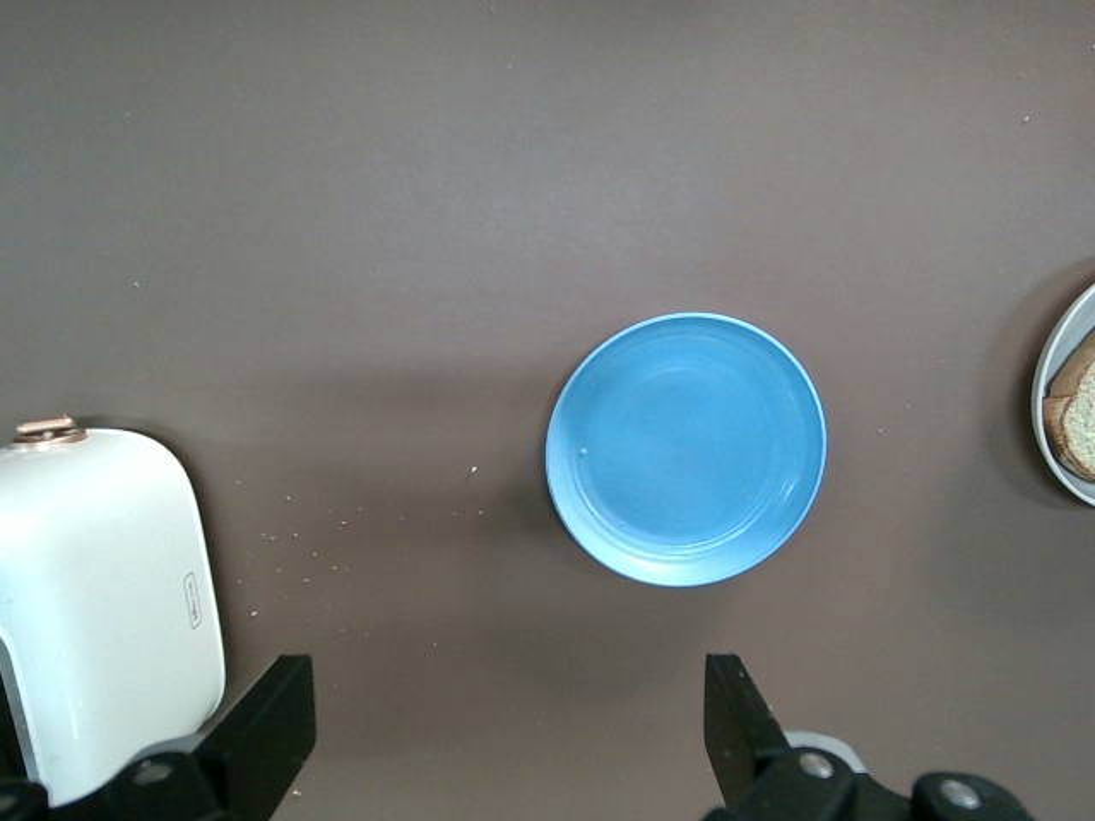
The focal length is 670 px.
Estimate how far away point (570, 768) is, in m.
0.539
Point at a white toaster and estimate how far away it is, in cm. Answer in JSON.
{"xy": [112, 650], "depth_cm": 36.0}
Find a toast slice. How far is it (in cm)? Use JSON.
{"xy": [1070, 402], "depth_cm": 47.9}
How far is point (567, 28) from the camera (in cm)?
42.5
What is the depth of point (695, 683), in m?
0.530
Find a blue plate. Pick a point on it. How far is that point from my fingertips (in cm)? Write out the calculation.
Where the fingertips would meet: at (511, 668), depth ≈ 16.4 cm
Blue plate: at (686, 431), depth ≈ 48.1 cm
Ahead = object depth - fingertip depth = 48.1 - 16.4 = 31.7 cm
Right of the fingertips ≈ 10.7 cm
Down from the fingertips ≈ -5.2 cm
Straight-line distance = √(ahead² + right² + down²) = √(31.7² + 10.7² + (-5.2)²) = 33.9 cm
